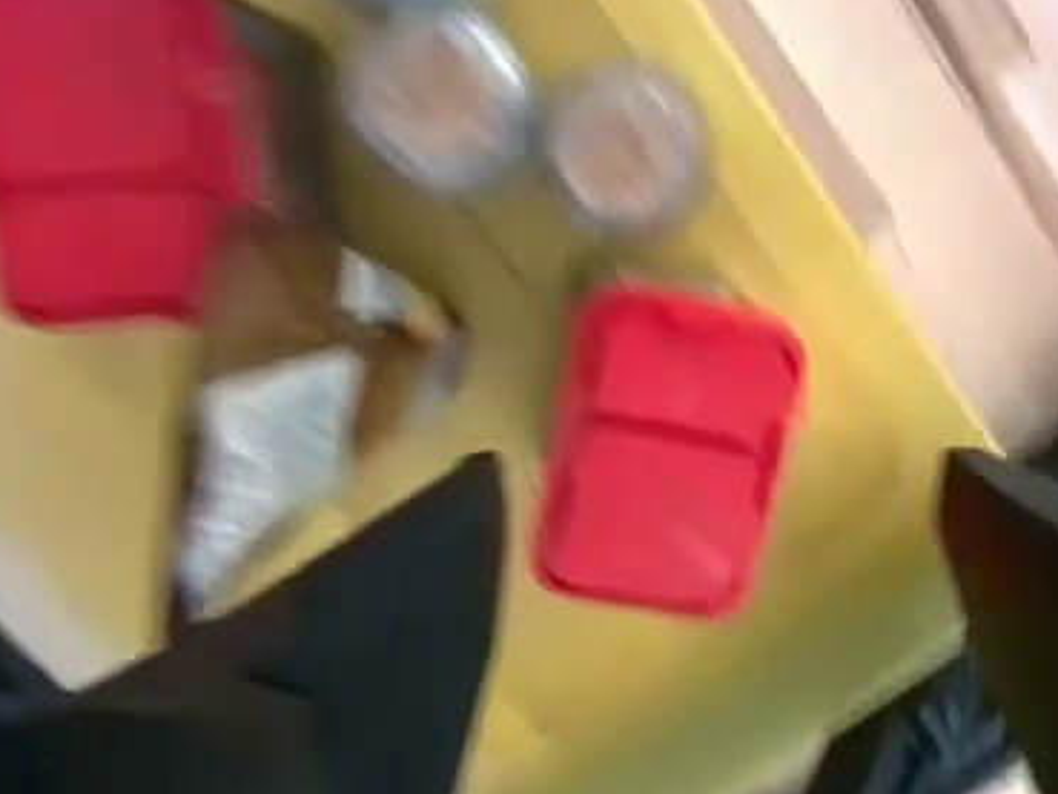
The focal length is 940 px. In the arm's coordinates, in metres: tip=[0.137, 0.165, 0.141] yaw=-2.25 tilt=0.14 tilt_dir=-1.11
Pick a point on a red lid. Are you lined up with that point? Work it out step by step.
Red lid: pixel (683, 365)
Spot straight below the gripper: (688, 354)
Error right in the image ~ -0.001 m
Error up in the image ~ -0.002 m
Image right, in the arm's axes = (cos(yaw), sin(yaw)) = (cos(-2.25), sin(-2.25)) = (-0.628, -0.778)
Image up, in the arm's axes = (-sin(yaw), cos(yaw)) = (0.778, -0.628)
Move = error right * image right + error up * image up = -0.001 * (-0.628, -0.778) + (-0.002) * (0.778, -0.628) = (-0.001, 0.002) m
Target = tip + move = (0.137, 0.165) + (-0.001, 0.002) = (0.136, 0.167) m
Length of the move = sqrt((-0.001)**2 + 0.002**2) = 0.002 m
Lined up (within 0.02 m)? 0.002 < 0.02, so yes
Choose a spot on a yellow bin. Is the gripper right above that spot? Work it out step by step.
Yellow bin: pixel (652, 712)
Spot straight below the gripper: (688, 354)
Error right in the image ~ -0.003 m
Error up in the image ~ -0.133 m
Image right, in the arm's axes = (cos(yaw), sin(yaw)) = (cos(-2.25), sin(-2.25)) = (-0.628, -0.778)
Image up, in the arm's axes = (-sin(yaw), cos(yaw)) = (0.778, -0.628)
Move = error right * image right + error up * image up = -0.003 * (-0.628, -0.778) + (-0.133) * (0.778, -0.628) = (-0.102, 0.086) m
Target = tip + move = (0.137, 0.165) + (-0.102, 0.086) = (0.035, 0.251) m
Length of the move = sqrt((-0.102)**2 + 0.086**2) = 0.133 m
Lined up (within 0.02 m)? 0.133 >= 0.02, so no
